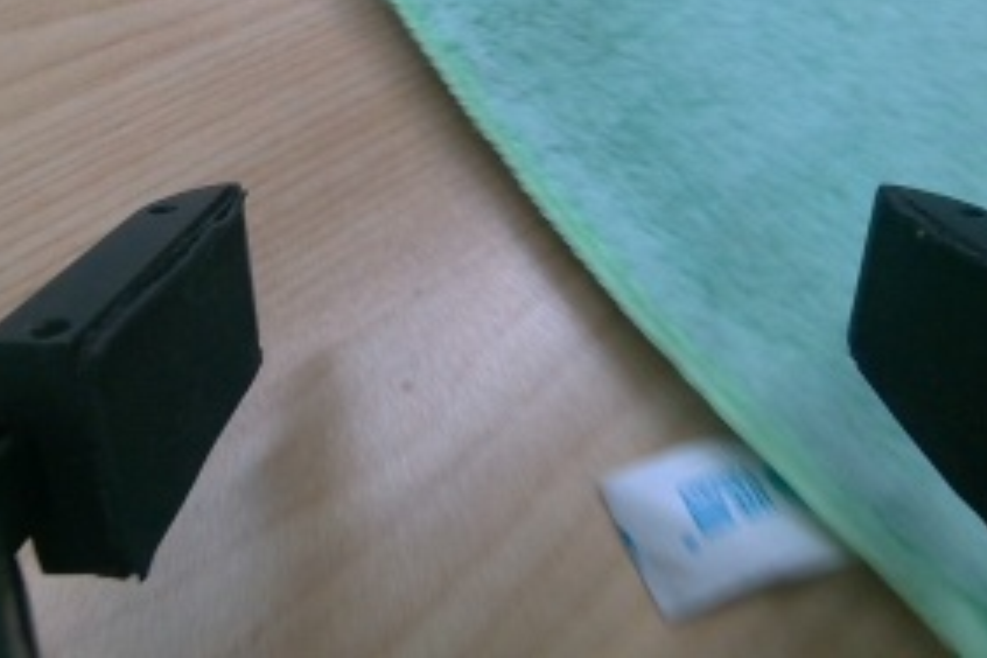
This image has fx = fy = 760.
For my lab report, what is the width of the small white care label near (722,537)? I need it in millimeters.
26 mm.
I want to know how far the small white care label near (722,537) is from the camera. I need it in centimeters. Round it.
11 cm.
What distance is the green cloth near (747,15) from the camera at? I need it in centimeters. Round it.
15 cm.
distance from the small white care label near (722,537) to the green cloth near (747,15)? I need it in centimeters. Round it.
10 cm.
